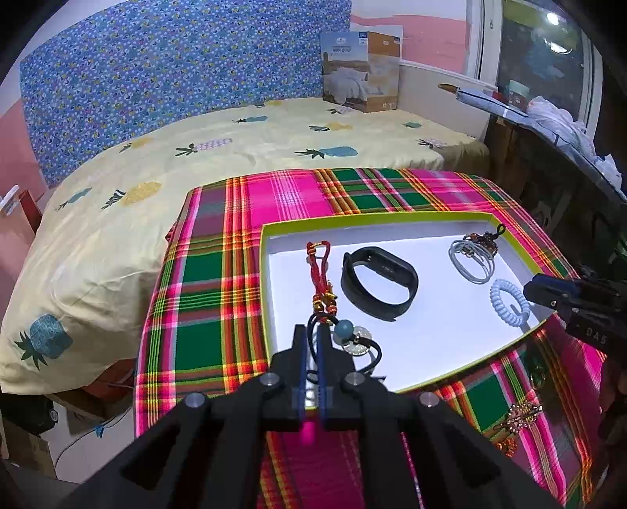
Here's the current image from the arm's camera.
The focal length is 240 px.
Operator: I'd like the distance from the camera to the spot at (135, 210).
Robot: Roughly 0.408 m.
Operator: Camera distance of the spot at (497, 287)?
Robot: Roughly 0.189 m.
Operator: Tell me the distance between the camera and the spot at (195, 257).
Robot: Roughly 0.215 m.
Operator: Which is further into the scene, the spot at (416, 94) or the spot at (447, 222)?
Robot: The spot at (416, 94).
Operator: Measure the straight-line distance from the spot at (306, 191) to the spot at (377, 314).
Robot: Roughly 0.195 m.
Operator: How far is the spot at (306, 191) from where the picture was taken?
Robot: Roughly 0.302 m.
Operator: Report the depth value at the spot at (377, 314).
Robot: Roughly 0.173 m.
